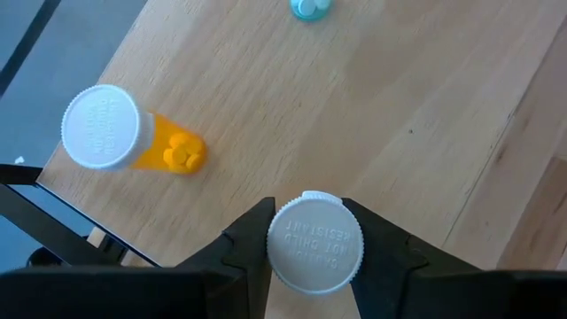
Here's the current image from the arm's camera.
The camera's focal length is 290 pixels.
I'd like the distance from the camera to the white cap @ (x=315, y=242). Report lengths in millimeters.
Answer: 76 mm.
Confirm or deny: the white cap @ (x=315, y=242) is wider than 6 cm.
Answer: No.
